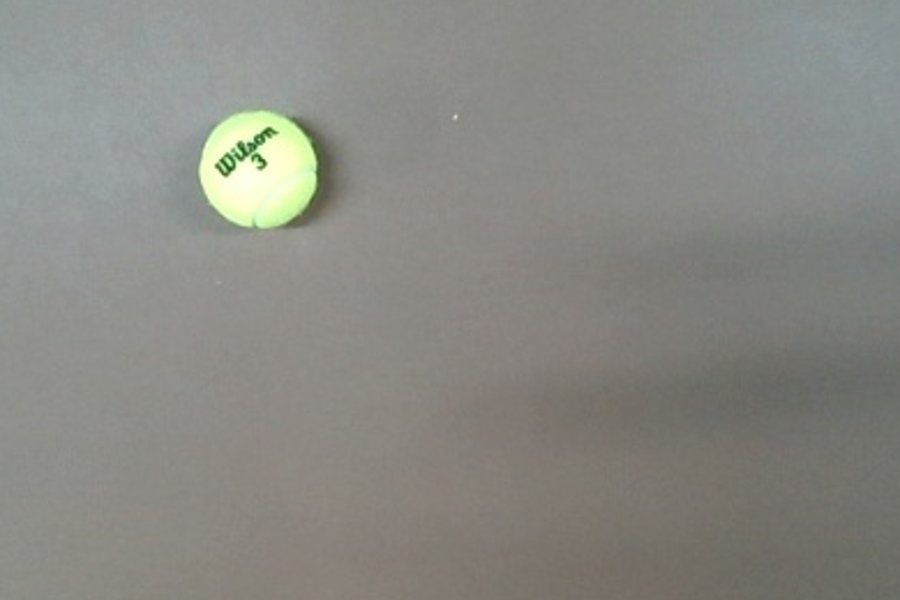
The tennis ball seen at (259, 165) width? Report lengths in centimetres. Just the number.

6.6

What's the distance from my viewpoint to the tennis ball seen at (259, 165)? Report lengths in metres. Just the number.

0.501

